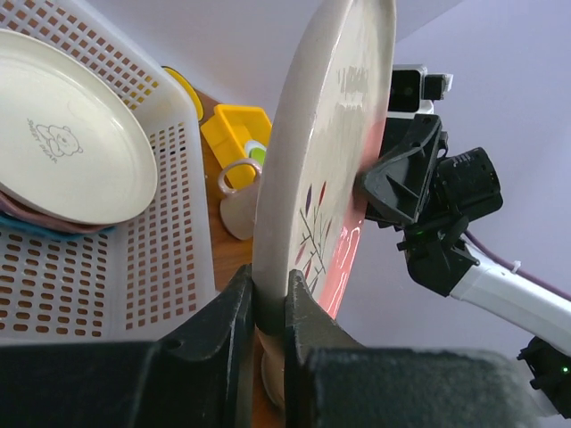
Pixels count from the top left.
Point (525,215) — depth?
It's roughly 73.7 cm from the lens.

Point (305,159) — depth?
It's roughly 10.5 cm from the lens.

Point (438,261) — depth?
It's roughly 38.7 cm from the lens.

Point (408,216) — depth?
It's roughly 28.0 cm from the lens.

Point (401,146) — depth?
It's roughly 28.1 cm from the lens.

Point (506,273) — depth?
It's roughly 40.2 cm from the lens.

